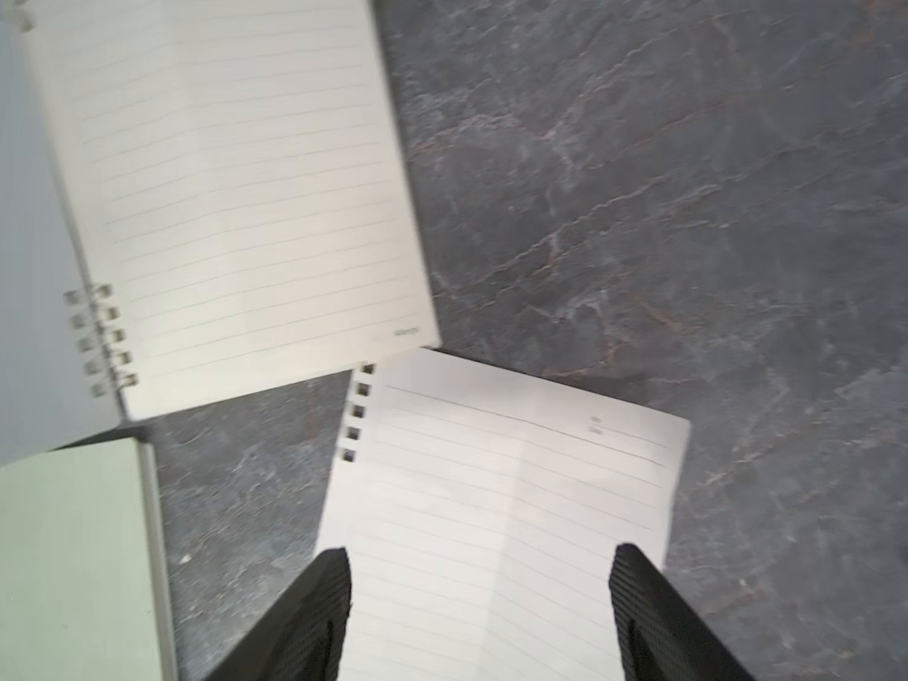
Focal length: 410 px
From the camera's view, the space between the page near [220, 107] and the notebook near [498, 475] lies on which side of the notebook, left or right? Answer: left
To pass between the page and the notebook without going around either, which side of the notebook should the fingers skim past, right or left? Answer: left
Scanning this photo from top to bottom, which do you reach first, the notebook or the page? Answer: the page
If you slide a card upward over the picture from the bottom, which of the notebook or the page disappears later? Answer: the page
